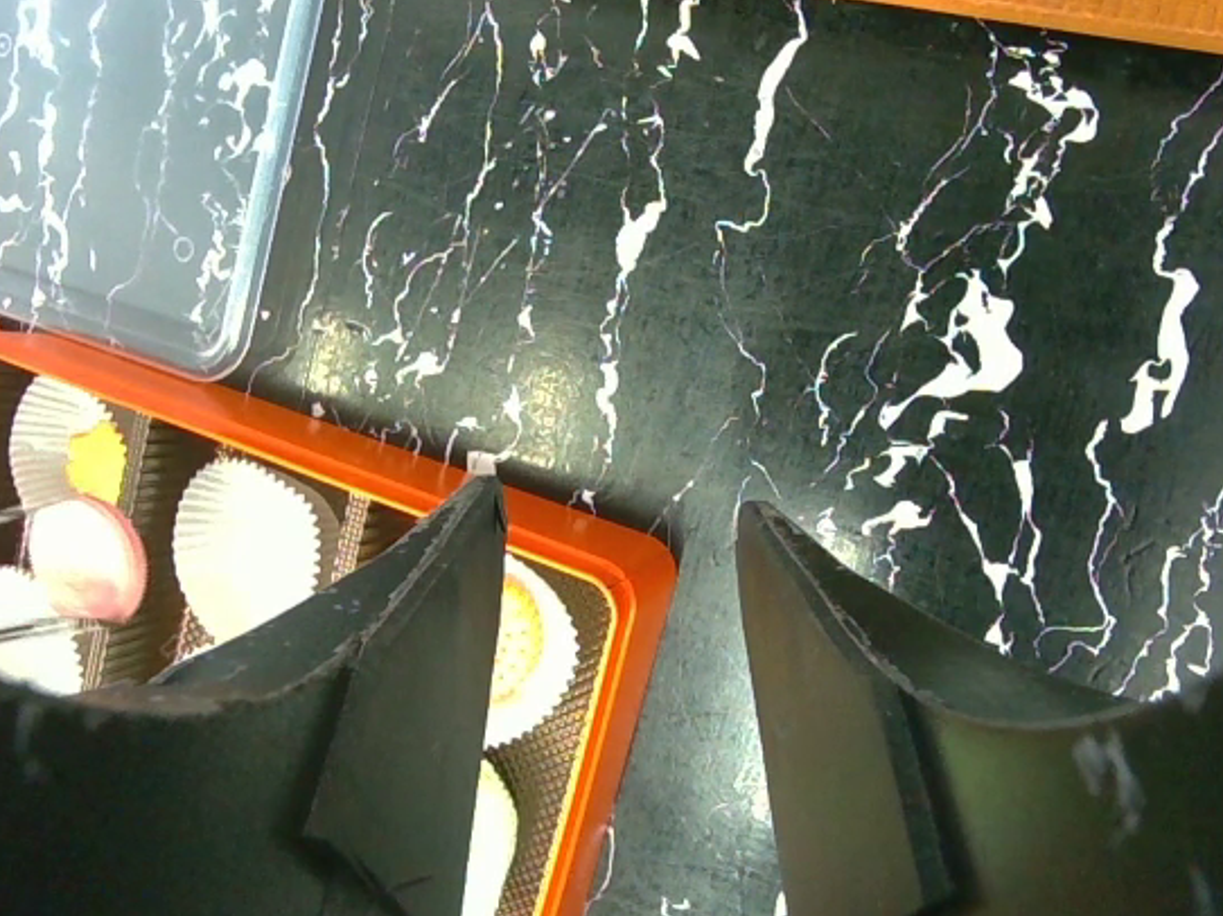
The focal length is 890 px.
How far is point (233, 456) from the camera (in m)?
0.35
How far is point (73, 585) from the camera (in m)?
0.36
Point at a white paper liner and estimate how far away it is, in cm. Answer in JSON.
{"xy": [3, 596], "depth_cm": 38.4}
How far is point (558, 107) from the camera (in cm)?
33.4
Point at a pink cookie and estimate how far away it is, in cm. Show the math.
Location: (86, 551)
Edge pixels: (86, 497), (86, 617)
Size in the image = 617 − 497 = 120 px
True size ≈ 4.9 cm
Depth = focal length × true size ÷ size in the image = 890 × 4.9 ÷ 120 = 36.3 cm
